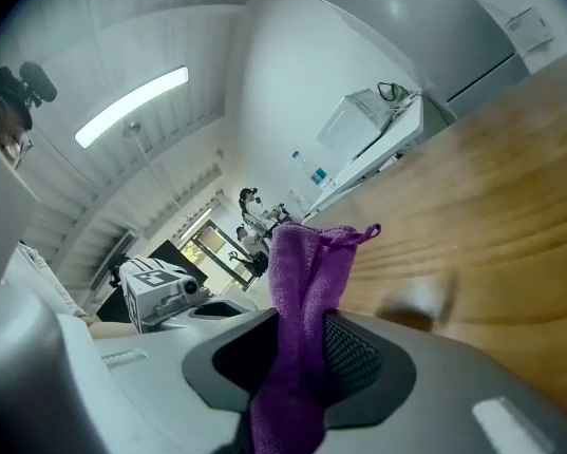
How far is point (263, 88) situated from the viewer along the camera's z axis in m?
1.704

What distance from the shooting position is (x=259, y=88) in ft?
5.699

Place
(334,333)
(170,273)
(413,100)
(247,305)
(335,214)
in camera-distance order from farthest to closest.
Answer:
(413,100) > (335,214) > (170,273) > (247,305) > (334,333)

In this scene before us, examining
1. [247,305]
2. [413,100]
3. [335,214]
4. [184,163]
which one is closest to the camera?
[247,305]

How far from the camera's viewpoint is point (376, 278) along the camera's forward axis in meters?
0.143

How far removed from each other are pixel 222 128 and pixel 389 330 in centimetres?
365.8

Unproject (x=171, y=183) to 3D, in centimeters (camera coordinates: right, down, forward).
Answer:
(-237.5, -92.7, 302.8)

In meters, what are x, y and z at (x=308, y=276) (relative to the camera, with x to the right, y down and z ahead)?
(0.016, 0.033, 0.101)

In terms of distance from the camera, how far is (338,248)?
0.328 feet

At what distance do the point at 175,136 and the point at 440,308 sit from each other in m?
3.189

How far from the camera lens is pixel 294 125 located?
186.2 centimetres

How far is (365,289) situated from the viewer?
144 millimetres

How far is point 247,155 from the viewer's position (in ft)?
9.655

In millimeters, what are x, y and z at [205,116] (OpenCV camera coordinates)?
(-1407, -1923, 2396)

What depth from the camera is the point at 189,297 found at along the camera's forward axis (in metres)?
0.189

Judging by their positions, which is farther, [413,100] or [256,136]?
[256,136]

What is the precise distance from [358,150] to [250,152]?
97.48 inches

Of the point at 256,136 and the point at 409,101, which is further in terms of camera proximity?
the point at 256,136

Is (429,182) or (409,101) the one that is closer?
(429,182)

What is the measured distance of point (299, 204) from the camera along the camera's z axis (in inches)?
114.95

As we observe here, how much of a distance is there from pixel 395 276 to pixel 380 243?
63 mm

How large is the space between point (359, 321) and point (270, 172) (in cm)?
299.8

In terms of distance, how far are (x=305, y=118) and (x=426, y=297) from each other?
6.926 feet
